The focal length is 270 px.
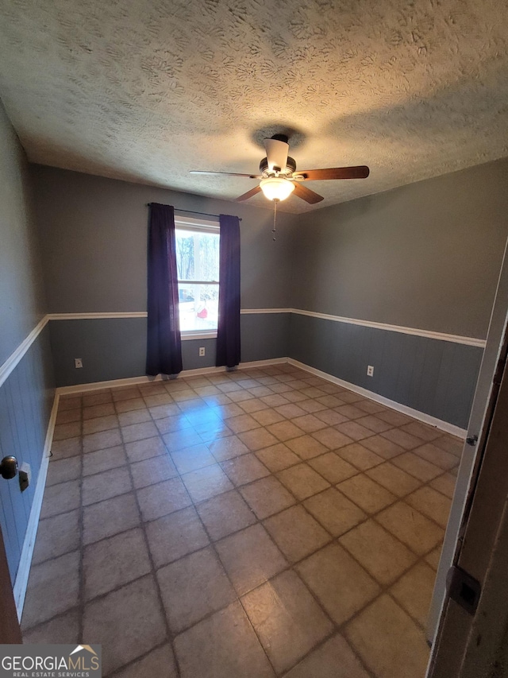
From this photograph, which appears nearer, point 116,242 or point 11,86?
point 11,86

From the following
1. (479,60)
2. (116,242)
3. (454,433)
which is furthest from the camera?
(116,242)

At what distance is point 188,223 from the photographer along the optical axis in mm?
3527

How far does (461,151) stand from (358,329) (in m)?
1.90

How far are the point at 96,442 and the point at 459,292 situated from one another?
11.3 feet

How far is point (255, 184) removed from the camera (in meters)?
3.02

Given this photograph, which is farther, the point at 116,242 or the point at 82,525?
the point at 116,242

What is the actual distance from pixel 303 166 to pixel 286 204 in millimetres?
1254

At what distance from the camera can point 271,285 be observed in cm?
431

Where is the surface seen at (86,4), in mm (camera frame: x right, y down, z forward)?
(-654, -1307, 1070)

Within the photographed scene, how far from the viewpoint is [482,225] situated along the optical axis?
2.32 meters

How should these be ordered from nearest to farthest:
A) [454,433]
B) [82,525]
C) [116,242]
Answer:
[82,525] < [454,433] < [116,242]

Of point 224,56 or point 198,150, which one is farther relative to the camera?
point 198,150

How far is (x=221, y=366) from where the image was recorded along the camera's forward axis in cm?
411

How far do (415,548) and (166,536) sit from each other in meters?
1.35

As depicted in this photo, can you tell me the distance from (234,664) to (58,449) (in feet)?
6.33

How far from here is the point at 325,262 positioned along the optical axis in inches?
151

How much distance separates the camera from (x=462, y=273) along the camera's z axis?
2.45 m

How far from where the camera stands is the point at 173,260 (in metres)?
3.37

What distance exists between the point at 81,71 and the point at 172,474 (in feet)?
8.05

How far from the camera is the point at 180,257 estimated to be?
363 centimetres

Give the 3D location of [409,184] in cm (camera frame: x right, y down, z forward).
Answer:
(158, -156, 277)

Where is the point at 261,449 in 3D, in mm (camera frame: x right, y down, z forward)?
(63, 918, 2275)
